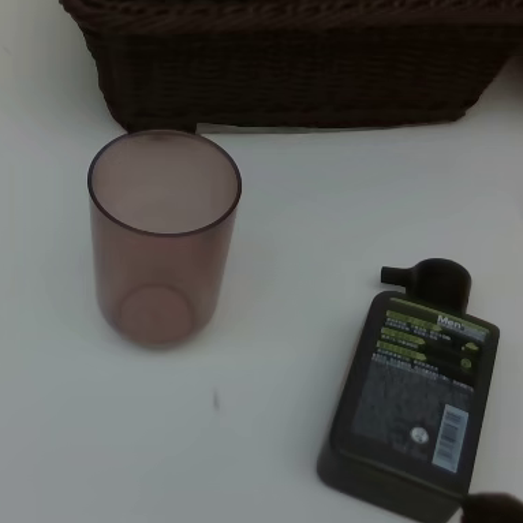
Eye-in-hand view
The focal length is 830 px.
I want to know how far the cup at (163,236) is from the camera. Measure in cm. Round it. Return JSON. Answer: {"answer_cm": 35}
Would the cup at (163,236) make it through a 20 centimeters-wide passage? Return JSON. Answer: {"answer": true}
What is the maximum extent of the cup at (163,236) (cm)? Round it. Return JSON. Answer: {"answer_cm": 11}
